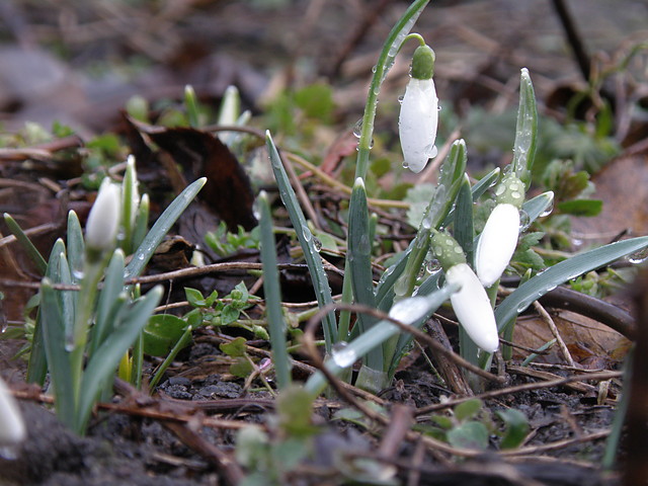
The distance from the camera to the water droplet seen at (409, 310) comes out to 0.201m.
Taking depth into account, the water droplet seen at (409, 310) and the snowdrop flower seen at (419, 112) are 0.041m apart.
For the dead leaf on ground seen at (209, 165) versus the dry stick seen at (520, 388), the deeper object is the dead leaf on ground.
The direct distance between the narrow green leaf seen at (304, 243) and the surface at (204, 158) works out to 0.101m.
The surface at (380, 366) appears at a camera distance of 0.223m.
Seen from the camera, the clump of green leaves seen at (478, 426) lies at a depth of 0.195m.
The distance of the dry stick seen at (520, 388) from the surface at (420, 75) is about 0.067m.
